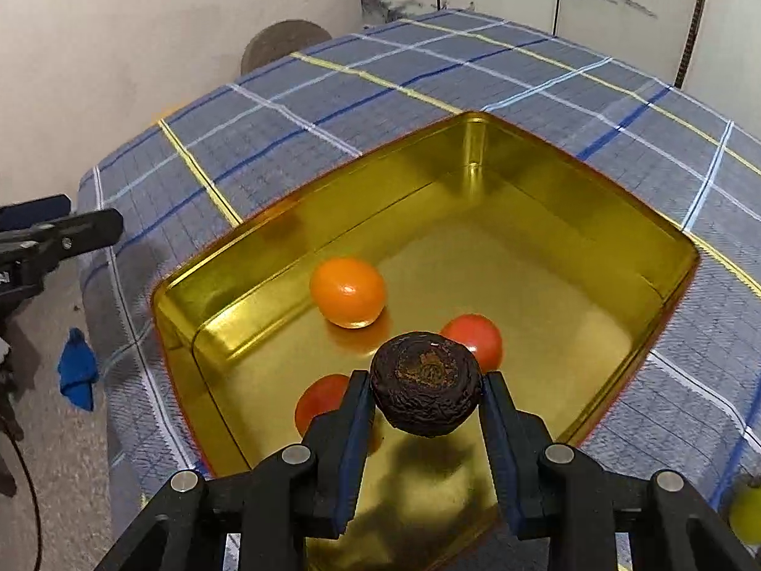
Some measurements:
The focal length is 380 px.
how wide would u say the dark wrinkled brown fruit at (426, 385) is
Write numbers in words. thirty-two millimetres
What width must the gripper clear to close on the orange fruit at (346, 292)? Write numbers in words. thirty-eight millimetres
Tell me the distance from the viewpoint to the dark wrinkled brown fruit at (426, 385). Write numbers in words. one hundred four millimetres
Farther one, the orange fruit at (346, 292) or the gold tin tray at (558, 162)? the gold tin tray
